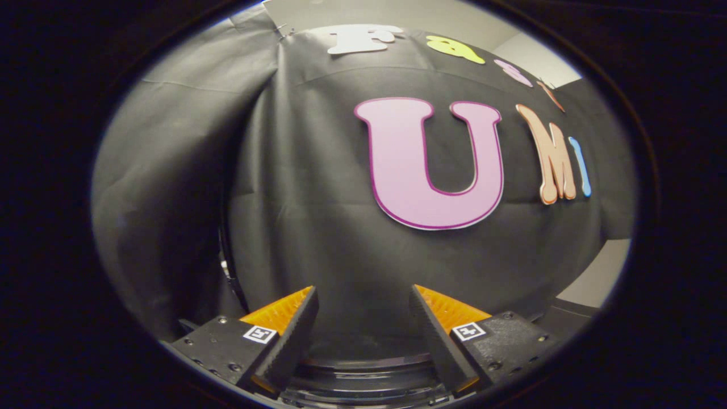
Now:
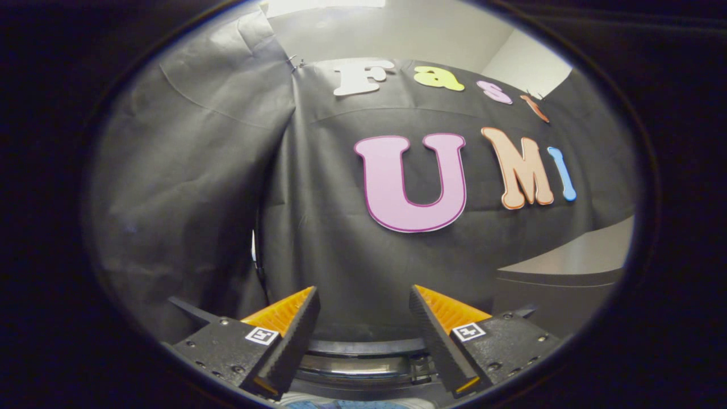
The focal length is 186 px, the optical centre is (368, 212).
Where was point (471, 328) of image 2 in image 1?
on the gripper
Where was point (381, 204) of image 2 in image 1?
[394, 189]
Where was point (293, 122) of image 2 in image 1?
[273, 86]
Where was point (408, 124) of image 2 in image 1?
[427, 87]
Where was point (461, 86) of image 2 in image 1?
[481, 60]
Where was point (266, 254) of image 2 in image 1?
[238, 260]
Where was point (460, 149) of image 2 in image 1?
[496, 124]
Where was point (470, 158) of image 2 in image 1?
[506, 137]
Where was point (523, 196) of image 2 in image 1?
[556, 189]
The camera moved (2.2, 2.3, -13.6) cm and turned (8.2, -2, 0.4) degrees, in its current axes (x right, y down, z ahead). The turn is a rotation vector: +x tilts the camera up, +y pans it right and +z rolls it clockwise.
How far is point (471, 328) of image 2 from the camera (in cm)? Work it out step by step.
Same point in image 1: it moves with the camera, so can't triangulate
Depth by eye ≈ 6.0 cm
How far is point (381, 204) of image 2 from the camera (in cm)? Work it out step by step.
Same point in image 1: (394, 189)
Lens distortion: small
Corrected for the turn = (394, 189) rotated by (-8.2, 2, -0.4) degrees = (400, 215)
Parallax in x = 400 − 381 = 19 px
Pixels from centre = 400 − 368 = 32 px
Depth = (focal length × move right − pixels from centre × move ahead) ÷ parallax = (186 × 2.2 − 32 × (-13.6)) ÷ 19 = (409.2 − (-435.2)) ÷ 19 = 844.4 ÷ 19 = 44.4 cm
